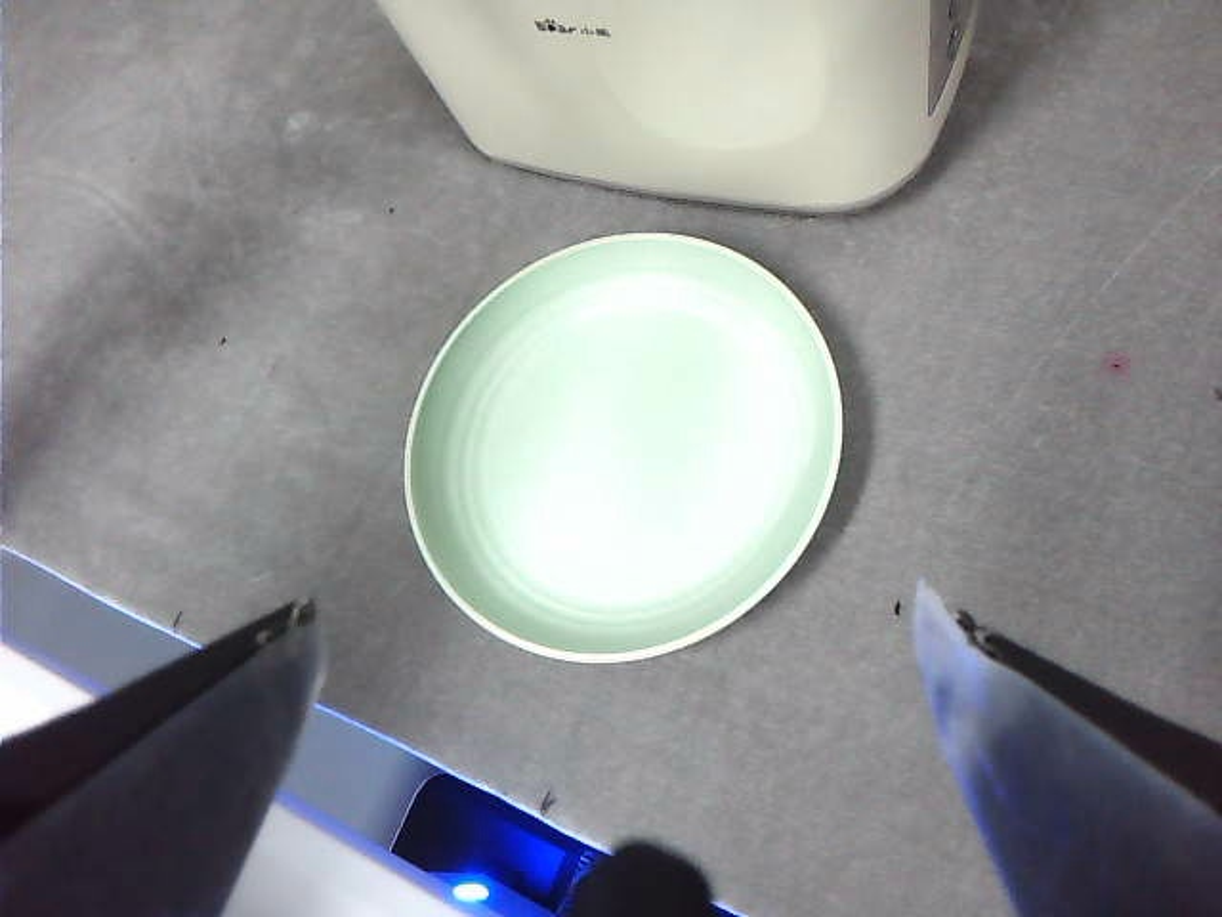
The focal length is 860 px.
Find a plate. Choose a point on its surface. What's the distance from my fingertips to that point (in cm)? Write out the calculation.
Where the fingertips would meet: pixel (625, 622), depth ≈ 13.4 cm
Plate: pixel (621, 440), depth ≈ 39.7 cm
Ahead = object depth - fingertip depth = 39.7 - 13.4 = 26.3 cm
Right of the fingertips ≈ -0.2 cm
Down from the fingertips ≈ -3.3 cm
Straight-line distance = √(ahead² + right² + down²) = √(26.3² + (-0.2)² + (-3.3)²) = 26.5 cm
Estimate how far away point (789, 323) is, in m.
0.375
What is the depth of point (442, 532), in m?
0.392
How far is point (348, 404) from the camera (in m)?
0.451
